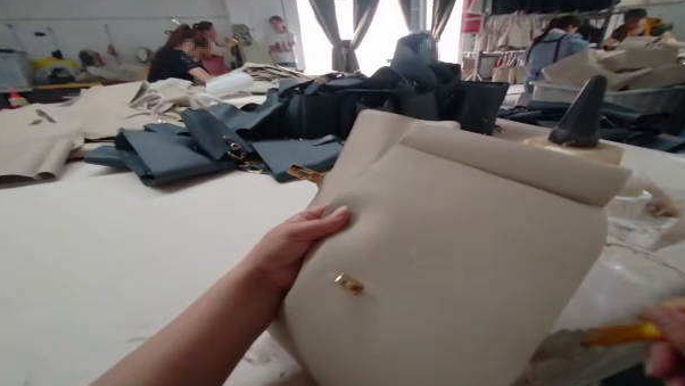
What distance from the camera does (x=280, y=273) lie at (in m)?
0.31

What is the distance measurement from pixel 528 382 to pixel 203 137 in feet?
2.52

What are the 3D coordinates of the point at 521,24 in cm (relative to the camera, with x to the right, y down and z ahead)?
(264.8, -330.3, 516.9)

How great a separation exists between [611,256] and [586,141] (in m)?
0.24

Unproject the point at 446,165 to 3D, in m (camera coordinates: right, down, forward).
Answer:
(0.098, -0.034, 0.338)

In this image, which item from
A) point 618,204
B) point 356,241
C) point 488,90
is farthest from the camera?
point 488,90

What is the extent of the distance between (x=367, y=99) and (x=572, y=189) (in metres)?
0.62

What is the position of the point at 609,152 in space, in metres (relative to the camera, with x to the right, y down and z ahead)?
(0.419, -0.084, 0.556)

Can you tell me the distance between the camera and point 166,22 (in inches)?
223.90

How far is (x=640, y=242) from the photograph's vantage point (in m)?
0.47

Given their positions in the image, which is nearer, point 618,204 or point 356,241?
point 356,241

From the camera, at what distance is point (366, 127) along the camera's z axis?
1.544 ft

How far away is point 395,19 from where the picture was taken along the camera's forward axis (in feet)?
22.20

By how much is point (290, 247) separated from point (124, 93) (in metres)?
1.47

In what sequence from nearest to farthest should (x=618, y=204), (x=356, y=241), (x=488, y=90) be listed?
1. (x=356, y=241)
2. (x=618, y=204)
3. (x=488, y=90)

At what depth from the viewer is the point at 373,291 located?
0.879 ft

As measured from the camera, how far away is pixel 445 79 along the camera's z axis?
0.86m

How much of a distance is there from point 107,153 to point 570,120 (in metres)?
0.98

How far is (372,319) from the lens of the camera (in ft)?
0.84

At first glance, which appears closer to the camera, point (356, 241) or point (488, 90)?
point (356, 241)

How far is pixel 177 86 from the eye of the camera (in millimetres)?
2115

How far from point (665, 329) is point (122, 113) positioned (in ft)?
4.62
